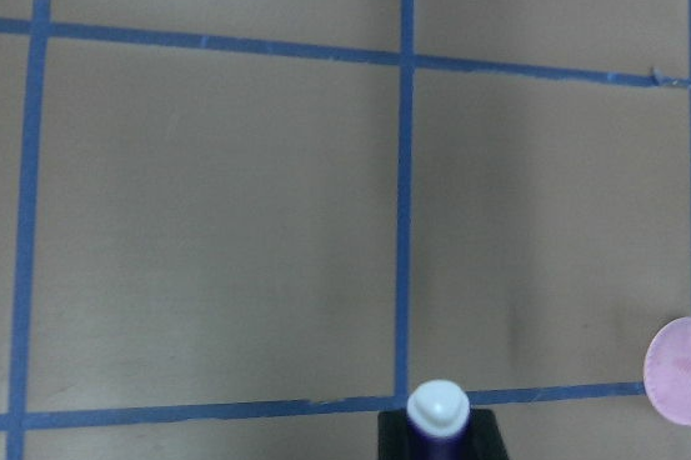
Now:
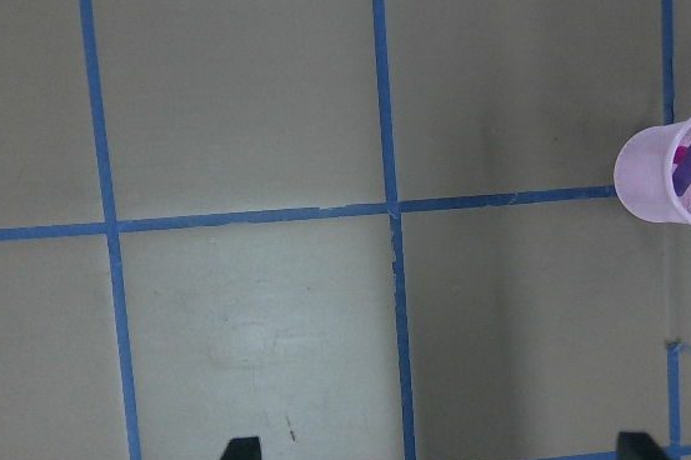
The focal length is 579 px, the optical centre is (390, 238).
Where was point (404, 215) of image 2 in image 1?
hidden
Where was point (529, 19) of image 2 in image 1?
[560, 192]
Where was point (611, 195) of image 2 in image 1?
[641, 393]
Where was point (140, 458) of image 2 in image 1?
out of view
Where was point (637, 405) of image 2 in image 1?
out of view
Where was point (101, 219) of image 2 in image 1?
[0, 410]
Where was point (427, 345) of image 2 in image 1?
out of view
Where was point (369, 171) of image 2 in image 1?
[375, 356]
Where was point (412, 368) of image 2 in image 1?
out of view
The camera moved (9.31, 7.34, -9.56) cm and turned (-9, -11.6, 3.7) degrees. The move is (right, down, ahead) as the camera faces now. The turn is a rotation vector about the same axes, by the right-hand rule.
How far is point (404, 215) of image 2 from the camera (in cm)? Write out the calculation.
In image 1: hidden, so can't triangulate
Depth by eye: about 50.3 cm
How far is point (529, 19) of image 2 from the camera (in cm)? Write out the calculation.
In image 1: (560, 192)
Lens distortion: small
With the camera's turn undone = (560, 192) rotated by (9, 11.6, -3.7) degrees = (698, 74)
Parallax in x = 698 - 529 = 169 px
Pixels from centre = 698 - 390 = 308 px
Depth = (focal length * move right - pixels from centre * move ahead) / parallax = (579 * 9.31 - 308 * (-9.56)) / 169 = (5390.49 - (-2944.48)) / 169 = 8334.97 / 169 = 49.3 cm
